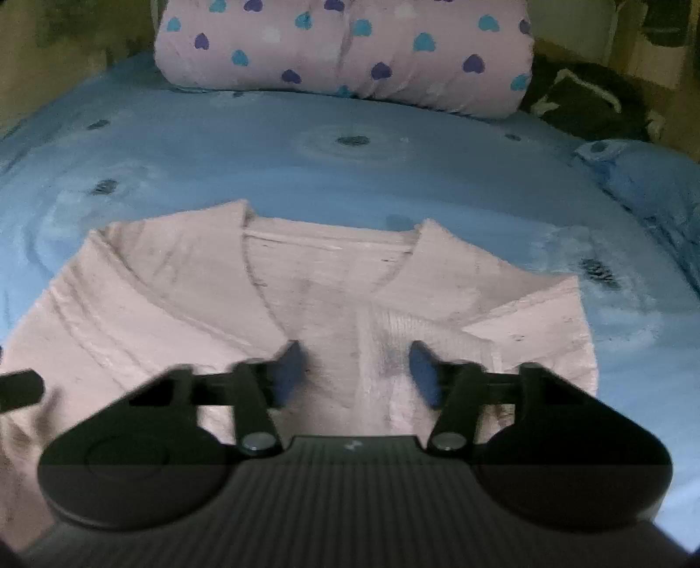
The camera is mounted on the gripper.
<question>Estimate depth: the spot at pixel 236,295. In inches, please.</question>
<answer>8.4 inches</answer>
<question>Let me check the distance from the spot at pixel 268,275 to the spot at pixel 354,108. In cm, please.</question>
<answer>46.9 centimeters</answer>
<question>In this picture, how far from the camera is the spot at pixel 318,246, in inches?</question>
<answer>10.2 inches</answer>
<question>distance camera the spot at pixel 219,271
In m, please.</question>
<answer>0.228 meters</answer>
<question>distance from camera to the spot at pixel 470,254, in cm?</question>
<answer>25.7 centimeters</answer>
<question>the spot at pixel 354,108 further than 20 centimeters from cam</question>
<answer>yes</answer>
